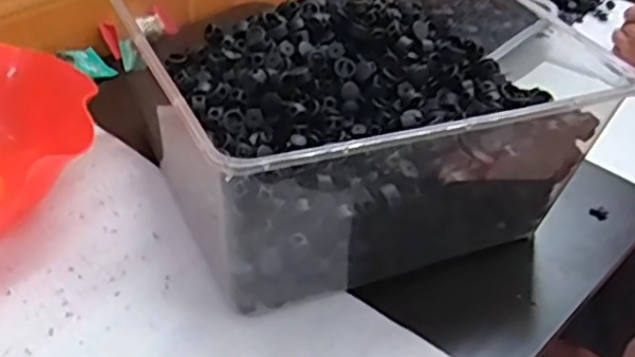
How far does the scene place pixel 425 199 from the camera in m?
0.448

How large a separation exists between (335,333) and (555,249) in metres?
0.195

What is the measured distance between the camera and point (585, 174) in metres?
0.609

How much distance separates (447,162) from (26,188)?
0.275 metres

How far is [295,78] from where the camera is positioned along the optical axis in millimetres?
543

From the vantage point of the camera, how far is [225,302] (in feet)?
1.530

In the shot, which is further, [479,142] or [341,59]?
[341,59]

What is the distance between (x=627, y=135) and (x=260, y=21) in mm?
517

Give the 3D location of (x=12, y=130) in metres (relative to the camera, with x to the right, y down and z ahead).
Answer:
(-0.250, -0.039, 0.573)

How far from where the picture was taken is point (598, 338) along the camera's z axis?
1.195m

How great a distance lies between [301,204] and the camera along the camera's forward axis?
1.456ft

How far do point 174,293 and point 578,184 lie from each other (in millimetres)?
344

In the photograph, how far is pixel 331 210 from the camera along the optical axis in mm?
433

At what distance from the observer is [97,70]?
0.698 metres

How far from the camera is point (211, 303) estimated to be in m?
0.466

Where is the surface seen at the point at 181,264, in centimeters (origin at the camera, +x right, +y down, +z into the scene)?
(-9.4, 5.9, 48.8)

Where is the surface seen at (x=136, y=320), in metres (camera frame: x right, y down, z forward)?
(-0.116, 0.091, 0.455)

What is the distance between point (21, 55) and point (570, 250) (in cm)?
47.0

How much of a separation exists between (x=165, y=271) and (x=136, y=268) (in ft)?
0.067
